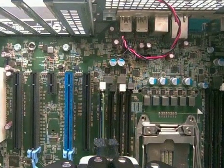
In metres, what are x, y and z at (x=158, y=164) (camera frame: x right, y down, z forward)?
(0.022, 0.039, 0.096)

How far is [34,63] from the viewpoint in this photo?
0.219 m

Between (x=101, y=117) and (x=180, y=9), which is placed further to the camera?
(x=101, y=117)

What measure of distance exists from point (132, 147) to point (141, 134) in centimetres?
1.9

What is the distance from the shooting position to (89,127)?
0.224 m

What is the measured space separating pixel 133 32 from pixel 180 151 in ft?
0.497

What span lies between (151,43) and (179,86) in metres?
0.061

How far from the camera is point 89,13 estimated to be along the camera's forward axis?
138 millimetres

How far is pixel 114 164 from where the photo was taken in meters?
0.099

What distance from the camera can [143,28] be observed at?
0.210m

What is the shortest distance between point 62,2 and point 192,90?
0.605ft

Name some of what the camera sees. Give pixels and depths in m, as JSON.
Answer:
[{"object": "processor socket", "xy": [169, 137], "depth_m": 0.225}]

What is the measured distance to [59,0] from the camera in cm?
11.2

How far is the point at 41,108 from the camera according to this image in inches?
8.77

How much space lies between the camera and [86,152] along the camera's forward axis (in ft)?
0.748

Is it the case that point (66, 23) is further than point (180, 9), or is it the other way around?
point (180, 9)

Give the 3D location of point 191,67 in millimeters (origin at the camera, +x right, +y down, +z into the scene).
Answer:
(94, -19, 232)

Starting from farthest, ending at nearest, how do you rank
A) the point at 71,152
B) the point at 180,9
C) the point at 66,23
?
the point at 71,152
the point at 180,9
the point at 66,23
